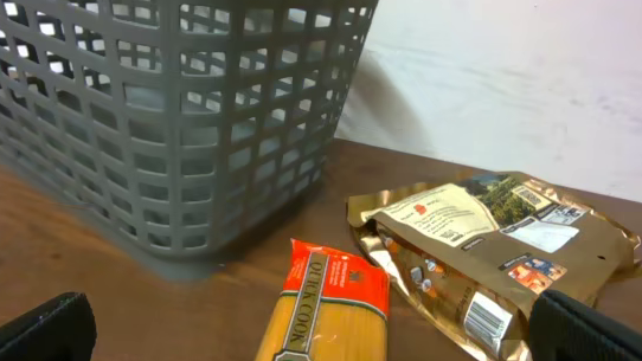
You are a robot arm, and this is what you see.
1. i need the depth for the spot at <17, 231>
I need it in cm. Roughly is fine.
34 centimeters
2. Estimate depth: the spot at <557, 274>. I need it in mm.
280 millimeters
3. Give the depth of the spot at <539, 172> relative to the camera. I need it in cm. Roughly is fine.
61 centimeters
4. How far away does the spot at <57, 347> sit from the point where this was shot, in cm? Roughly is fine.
8 centimeters
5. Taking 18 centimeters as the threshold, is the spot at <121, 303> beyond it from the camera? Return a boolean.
True
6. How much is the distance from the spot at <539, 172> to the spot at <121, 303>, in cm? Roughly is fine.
61 centimeters
